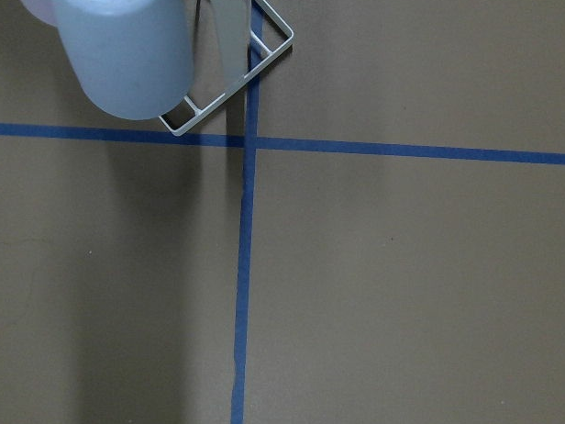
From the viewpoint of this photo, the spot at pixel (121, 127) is 0.349 m away.
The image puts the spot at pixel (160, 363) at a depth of 0.345 m.
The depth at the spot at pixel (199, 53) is 0.356 m.
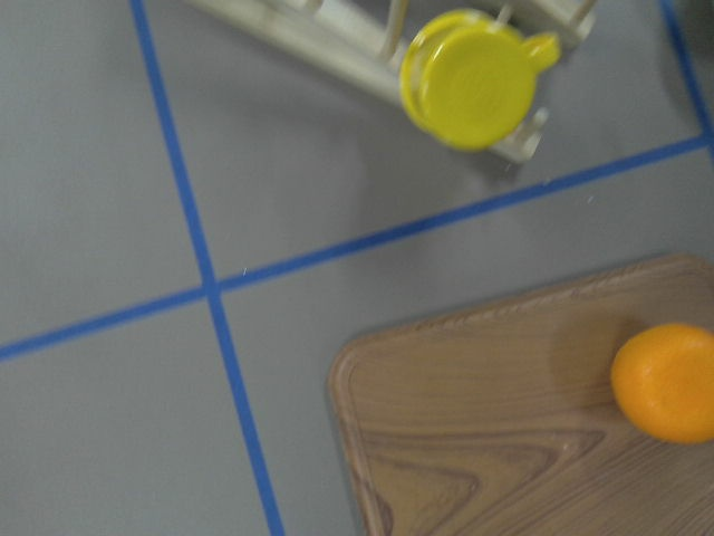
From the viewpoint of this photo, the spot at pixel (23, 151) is 0.409 m away.
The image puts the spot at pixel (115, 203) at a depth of 0.405 m.
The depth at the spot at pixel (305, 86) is 0.418 m.
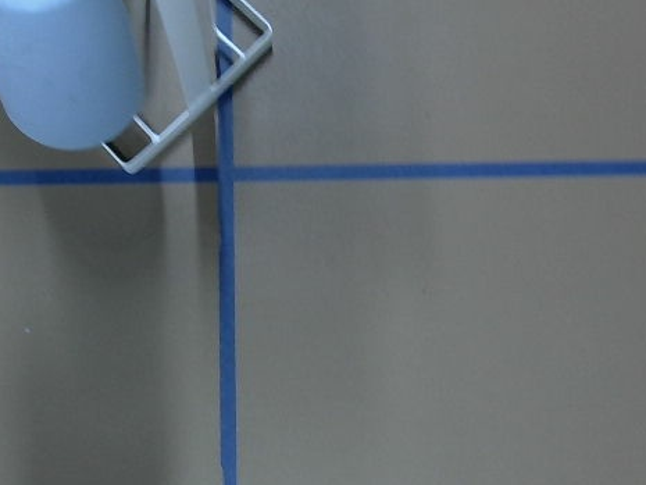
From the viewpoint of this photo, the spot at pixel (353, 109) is 0.436 m away.
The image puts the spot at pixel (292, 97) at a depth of 0.432 m.
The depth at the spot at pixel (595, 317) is 0.436 m.
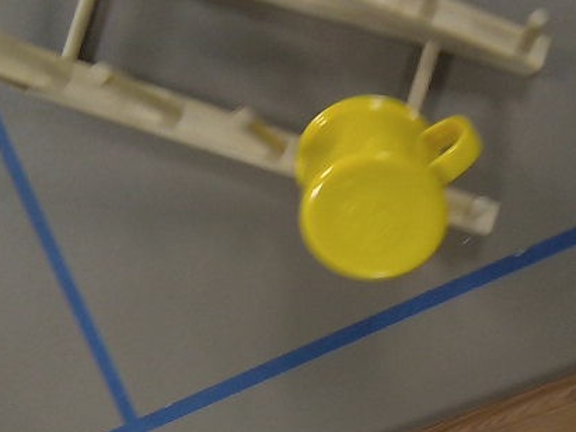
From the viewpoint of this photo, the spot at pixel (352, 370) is 0.389 m away.
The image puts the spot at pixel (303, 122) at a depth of 0.405 m.
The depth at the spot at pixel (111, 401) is 0.412 m.
